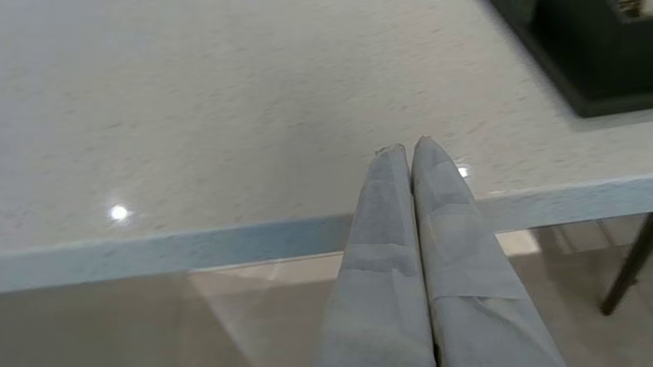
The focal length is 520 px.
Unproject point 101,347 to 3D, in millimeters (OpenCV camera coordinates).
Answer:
(-366, 269, 870)

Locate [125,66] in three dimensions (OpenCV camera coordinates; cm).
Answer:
(-17.4, -10.1, 46.6)

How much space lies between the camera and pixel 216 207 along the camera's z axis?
1.126 feet

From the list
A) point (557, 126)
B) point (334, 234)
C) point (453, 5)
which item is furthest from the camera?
point (453, 5)

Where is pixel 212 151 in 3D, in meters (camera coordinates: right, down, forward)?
(-0.081, -0.023, 0.381)

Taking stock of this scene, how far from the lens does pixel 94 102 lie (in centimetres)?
43.3

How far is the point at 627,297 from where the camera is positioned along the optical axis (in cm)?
122.2

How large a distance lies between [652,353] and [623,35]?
1.061m

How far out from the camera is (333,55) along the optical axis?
1.510 feet

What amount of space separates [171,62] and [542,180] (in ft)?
1.061

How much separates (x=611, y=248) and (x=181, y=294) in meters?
1.123

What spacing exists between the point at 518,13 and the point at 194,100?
29.4 cm

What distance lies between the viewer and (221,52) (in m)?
0.475

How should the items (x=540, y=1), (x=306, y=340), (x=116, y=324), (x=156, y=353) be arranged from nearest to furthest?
(x=540, y=1)
(x=116, y=324)
(x=156, y=353)
(x=306, y=340)

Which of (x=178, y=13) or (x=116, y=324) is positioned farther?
(x=116, y=324)

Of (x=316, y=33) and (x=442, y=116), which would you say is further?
(x=316, y=33)

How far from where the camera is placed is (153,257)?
34.2 cm

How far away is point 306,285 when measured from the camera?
1363 millimetres

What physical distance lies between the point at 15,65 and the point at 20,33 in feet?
0.181

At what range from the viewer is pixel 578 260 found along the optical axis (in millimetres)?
1305

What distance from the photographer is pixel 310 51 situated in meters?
0.467

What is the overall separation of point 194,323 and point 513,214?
112.1 cm

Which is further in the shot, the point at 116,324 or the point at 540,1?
the point at 116,324
